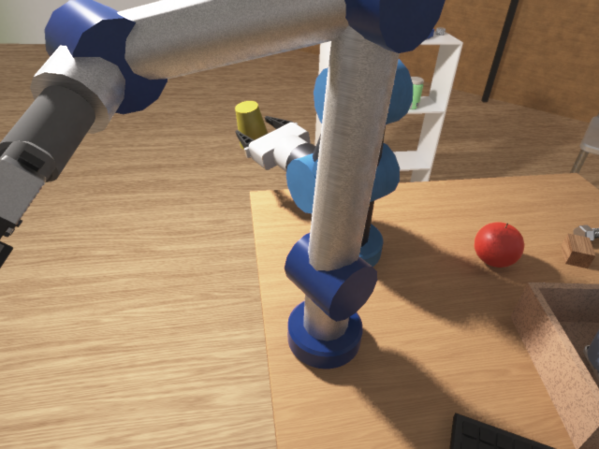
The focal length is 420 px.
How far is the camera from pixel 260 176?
236.4 centimetres

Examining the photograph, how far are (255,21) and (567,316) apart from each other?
1.986 feet

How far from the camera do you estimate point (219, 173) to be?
237.5 centimetres

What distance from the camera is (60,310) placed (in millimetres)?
1574

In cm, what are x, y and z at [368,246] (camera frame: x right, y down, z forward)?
(11.7, 3.7, 71.1)

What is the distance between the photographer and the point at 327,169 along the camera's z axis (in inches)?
16.40

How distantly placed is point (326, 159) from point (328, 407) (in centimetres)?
30.9

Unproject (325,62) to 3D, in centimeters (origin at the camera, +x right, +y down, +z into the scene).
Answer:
(10.1, -62.6, 162.2)

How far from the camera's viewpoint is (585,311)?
2.023 ft

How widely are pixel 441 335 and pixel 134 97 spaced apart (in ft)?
1.65

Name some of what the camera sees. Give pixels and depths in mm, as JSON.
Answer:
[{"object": "block", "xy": [577, 251], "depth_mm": 722}, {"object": "cup", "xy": [250, 121], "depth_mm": 846}]

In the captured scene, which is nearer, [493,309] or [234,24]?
[234,24]

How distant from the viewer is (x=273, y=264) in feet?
2.37

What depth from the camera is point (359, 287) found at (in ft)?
1.63

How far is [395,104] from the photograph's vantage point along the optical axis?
563 mm

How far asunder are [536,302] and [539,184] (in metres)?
0.49

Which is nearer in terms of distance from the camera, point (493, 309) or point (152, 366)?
point (493, 309)
